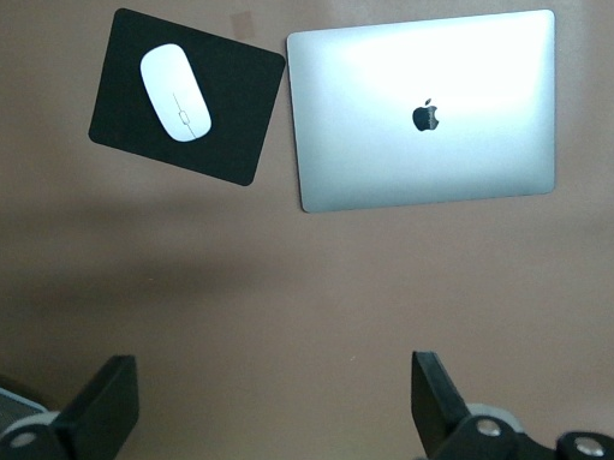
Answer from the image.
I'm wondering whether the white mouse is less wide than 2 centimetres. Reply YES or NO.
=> NO
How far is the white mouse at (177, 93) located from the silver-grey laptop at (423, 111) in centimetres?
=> ~28.4 centimetres
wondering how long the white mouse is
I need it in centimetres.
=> ~11.1 centimetres
